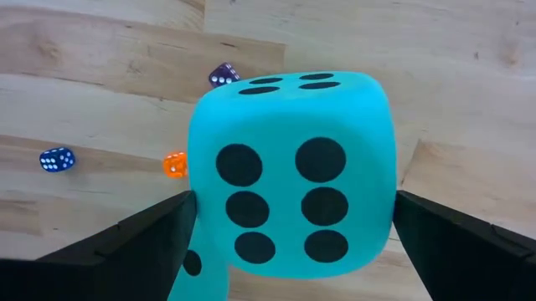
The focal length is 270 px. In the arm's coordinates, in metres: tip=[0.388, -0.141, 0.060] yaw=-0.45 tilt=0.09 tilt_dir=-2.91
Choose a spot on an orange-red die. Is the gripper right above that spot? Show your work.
Orange-red die: at (176, 168)
Spot straight below the gripper: (295, 200)
Error right in the picture ≈ -0.078 m
Error up in the picture ≈ -0.019 m (as if seen from straight overhead; perspective puts the point's pixel above the landing spot)
Picture right, in the arm's axes = (cos(yaw), sin(yaw)) = (cos(-0.45), sin(-0.45)) = (0.900, -0.435)
Picture up, in the arm's axes = (-sin(yaw), cos(yaw)) = (0.435, 0.900)
Move = error right × picture right + error up × picture up = -0.078 × (0.900, -0.435) + (-0.019) × (0.435, 0.900) = (-0.078, 0.017) m
Target = tip + move = (0.388, -0.141) + (-0.078, 0.017) = (0.310, -0.124) m
Distance to move = √((-0.078)² + 0.017²) = 0.080 m
Lined up (within 0.02 m)? 0.080 ≥ 0.02, so no
